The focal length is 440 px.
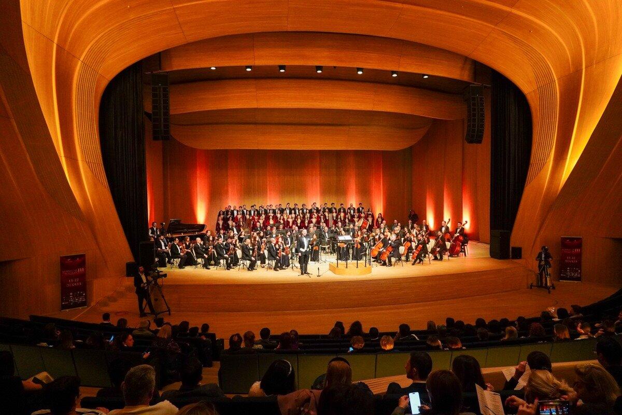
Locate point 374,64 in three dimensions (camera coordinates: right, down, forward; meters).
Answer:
(1.63, -3.67, 11.42)

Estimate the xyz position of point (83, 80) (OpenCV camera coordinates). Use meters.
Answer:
(-4.87, -2.73, 9.52)

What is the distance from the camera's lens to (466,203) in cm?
1598

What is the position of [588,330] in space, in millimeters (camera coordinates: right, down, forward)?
(2913, 1292, 4660)

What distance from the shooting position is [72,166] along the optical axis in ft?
30.1

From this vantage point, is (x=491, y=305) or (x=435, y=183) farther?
(x=435, y=183)

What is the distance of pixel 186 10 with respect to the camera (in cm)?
892

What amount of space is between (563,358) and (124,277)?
8908 mm

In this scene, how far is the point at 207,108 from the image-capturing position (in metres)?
13.1

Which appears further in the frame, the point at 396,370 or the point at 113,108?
the point at 113,108

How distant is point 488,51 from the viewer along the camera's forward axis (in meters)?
10.8

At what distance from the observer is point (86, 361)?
12.3 ft

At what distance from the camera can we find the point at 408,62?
11.6m

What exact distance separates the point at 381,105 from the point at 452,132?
4.58 m

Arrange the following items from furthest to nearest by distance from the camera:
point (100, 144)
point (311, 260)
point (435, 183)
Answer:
point (435, 183)
point (311, 260)
point (100, 144)

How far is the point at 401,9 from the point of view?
9.15 metres

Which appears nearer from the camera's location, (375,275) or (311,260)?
(375,275)

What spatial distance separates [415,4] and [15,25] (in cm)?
709

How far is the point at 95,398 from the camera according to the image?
7.79ft

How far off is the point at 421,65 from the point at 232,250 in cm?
692

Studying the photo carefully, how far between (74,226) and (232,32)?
17.6ft

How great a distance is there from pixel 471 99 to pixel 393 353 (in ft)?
30.1

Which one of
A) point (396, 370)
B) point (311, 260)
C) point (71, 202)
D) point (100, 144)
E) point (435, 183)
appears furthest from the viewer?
point (435, 183)
